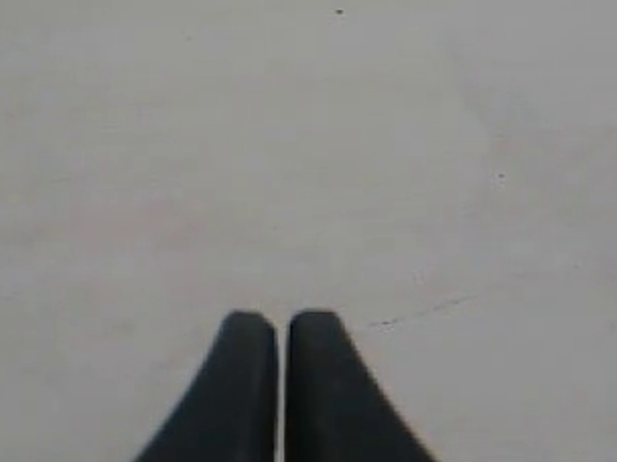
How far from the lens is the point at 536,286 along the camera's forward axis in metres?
0.335

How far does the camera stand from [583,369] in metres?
0.309

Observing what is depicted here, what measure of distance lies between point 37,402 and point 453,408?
12.4cm

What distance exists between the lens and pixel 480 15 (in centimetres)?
47.2

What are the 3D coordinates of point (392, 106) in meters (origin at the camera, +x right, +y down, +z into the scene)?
(0.035, -0.052, 0.418)

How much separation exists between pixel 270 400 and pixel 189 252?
26.1 cm

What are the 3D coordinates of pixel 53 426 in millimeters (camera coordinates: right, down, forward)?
(-75, 57, 301)

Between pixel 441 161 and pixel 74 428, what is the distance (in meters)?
0.171

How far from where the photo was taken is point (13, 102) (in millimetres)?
432

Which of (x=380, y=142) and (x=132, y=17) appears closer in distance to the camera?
(x=380, y=142)

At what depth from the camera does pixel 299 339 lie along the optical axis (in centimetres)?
11.1

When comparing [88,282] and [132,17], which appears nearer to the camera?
[88,282]

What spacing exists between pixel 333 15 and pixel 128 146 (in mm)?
135

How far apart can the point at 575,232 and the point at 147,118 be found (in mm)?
180

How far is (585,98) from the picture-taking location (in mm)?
415

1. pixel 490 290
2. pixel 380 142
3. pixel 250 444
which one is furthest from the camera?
pixel 380 142

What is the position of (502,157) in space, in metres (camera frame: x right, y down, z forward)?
(0.075, -0.029, 0.388)

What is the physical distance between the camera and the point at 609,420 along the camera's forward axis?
29.5 cm

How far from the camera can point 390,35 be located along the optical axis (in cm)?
46.2

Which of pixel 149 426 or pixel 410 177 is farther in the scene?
pixel 410 177

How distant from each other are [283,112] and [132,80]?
7.4 centimetres

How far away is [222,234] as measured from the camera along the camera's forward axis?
0.361 meters

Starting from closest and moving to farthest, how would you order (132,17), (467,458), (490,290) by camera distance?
(467,458), (490,290), (132,17)
